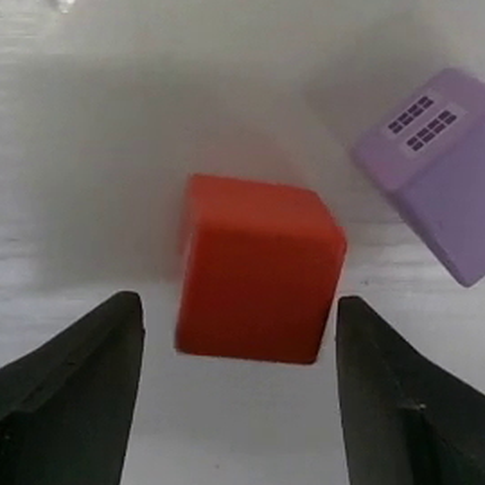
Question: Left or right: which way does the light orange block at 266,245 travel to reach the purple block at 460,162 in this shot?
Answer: right

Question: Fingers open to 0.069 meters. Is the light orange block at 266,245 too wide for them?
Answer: no

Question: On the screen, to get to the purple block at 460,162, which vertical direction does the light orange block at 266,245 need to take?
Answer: up

